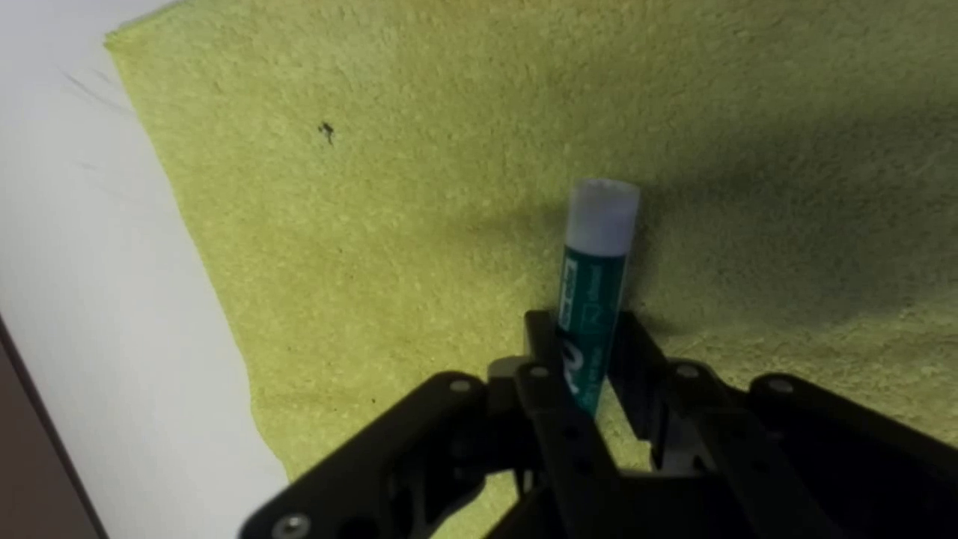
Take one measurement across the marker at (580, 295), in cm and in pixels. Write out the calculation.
Actual span: about 1.8 cm
Opposite edges: (559, 292), (621, 301)
Apparent span = sqrt((621 - 559)^2 + (301 - 292)^2) = 63 px
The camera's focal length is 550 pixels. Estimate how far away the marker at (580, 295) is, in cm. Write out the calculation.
Distance from the camera = focal length * actual span / apparent span = 550 * 1.8 / 63 = 15.7 cm
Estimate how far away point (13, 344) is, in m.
0.290
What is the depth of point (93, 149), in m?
0.228
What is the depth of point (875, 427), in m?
0.105
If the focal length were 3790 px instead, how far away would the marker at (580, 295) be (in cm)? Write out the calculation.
Distance from the camera = focal length * actual span / apparent span = 3790 * 1.8 / 63 = 108.3 cm
